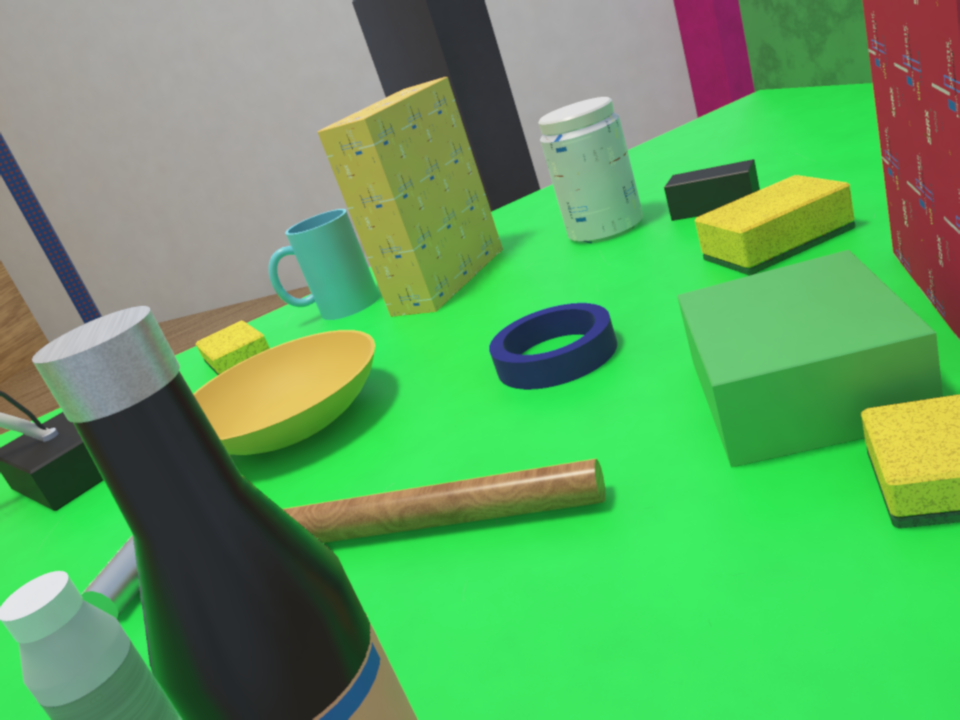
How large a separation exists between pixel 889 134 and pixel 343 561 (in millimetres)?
462

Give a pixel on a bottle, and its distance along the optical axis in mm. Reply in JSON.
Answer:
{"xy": [79, 656], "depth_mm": 353}

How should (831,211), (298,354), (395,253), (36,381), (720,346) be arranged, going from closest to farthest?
(720,346), (831,211), (298,354), (395,253), (36,381)

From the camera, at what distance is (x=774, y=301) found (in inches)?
19.75

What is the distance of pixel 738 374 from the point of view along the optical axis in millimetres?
439

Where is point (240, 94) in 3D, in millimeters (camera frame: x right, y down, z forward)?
(-1054, -1169, 3609)

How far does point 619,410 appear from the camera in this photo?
554 mm

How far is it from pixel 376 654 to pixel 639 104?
3.285 metres

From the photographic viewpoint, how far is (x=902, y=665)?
12.43 inches

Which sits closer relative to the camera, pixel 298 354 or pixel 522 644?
pixel 522 644

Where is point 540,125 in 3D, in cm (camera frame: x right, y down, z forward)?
(6.3, -24.5, 85.5)

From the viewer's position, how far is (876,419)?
0.411 metres

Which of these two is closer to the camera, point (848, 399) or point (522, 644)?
point (522, 644)

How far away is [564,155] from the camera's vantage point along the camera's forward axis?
84.2cm

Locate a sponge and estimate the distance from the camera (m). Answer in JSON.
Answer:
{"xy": [231, 346], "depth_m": 0.876}

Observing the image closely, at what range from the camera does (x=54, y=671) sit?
1.146ft

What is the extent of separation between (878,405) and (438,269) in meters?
0.505

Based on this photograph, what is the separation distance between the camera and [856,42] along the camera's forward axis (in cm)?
110.6

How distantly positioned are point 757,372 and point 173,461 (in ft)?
1.048
